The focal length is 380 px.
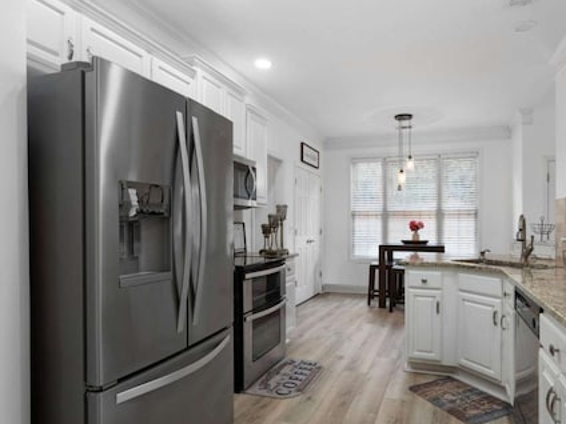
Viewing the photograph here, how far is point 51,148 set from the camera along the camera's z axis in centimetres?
148

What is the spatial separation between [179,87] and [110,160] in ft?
5.15

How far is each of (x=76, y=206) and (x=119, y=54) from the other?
1.33m

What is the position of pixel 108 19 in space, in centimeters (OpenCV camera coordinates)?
(-95, -107, 229)

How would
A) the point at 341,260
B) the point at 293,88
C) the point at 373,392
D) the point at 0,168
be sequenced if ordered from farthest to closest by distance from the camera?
1. the point at 341,260
2. the point at 293,88
3. the point at 373,392
4. the point at 0,168

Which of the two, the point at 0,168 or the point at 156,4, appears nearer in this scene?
the point at 0,168

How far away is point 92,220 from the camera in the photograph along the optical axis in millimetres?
1402

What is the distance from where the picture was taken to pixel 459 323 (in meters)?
2.78

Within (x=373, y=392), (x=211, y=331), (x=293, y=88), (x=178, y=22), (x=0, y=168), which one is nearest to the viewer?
(x=0, y=168)

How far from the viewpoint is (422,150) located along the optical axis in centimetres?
639

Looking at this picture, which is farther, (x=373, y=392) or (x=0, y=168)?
(x=373, y=392)

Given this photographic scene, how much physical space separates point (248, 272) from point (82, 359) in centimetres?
149

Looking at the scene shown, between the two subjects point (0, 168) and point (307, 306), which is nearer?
point (0, 168)

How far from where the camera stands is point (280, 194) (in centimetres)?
535

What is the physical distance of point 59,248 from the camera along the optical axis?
4.72 feet

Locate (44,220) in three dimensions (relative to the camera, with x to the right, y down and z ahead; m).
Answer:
(-0.85, 0.04, 1.47)

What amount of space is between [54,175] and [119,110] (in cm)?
33

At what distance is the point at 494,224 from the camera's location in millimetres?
5864

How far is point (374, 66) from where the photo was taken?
3.83 meters

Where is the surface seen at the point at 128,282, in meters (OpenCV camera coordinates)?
(-0.57, 0.27, 1.49)

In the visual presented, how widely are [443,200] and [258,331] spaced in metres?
4.56

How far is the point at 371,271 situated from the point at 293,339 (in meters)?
2.13

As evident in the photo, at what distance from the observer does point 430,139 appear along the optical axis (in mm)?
6315
